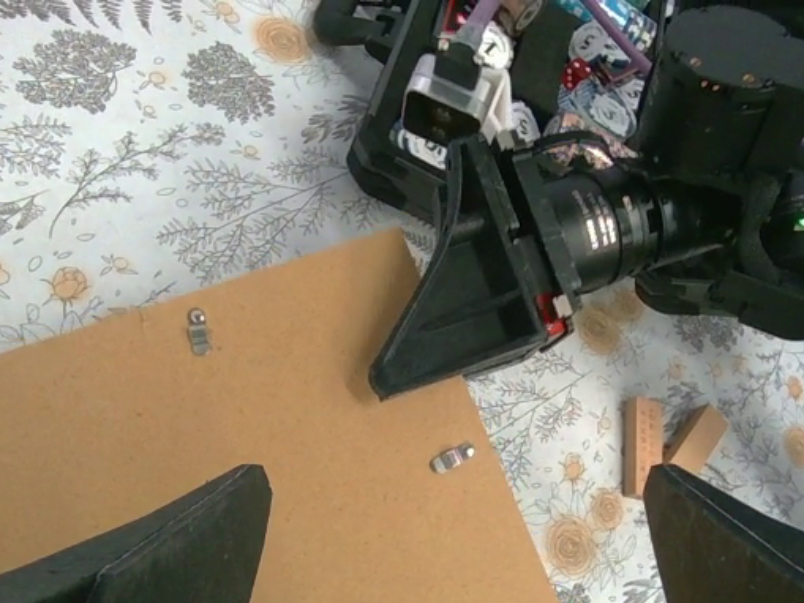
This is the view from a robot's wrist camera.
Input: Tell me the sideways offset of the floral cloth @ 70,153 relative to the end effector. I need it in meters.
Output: 0.234 m to the left
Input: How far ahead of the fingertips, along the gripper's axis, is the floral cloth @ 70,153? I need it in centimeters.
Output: 27.7 cm
